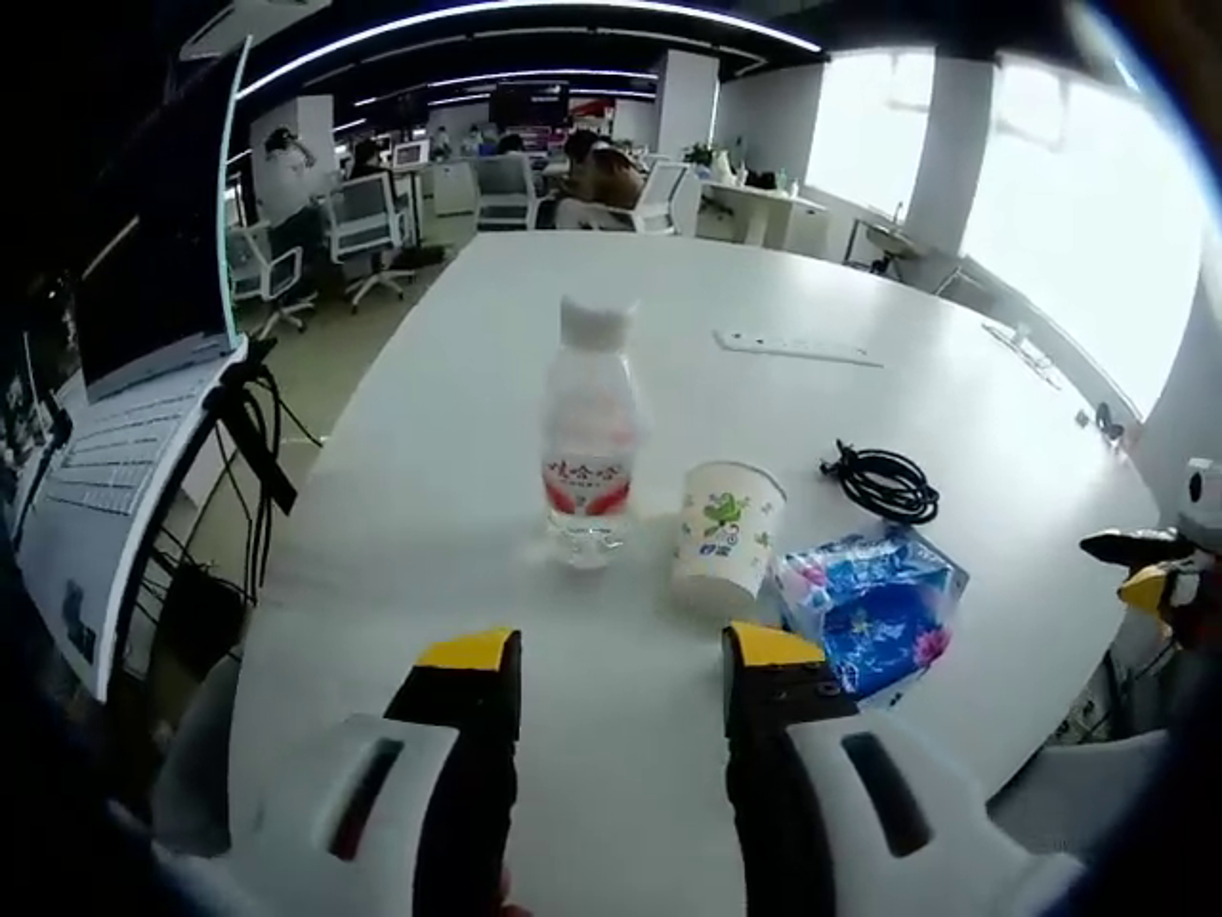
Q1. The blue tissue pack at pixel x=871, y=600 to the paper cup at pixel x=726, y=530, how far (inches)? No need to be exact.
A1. 4 in

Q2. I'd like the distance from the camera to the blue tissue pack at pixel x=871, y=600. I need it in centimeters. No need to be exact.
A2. 21 cm

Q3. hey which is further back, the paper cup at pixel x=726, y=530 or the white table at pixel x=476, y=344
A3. The white table

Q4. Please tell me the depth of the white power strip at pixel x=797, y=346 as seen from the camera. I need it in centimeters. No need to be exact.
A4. 53 cm

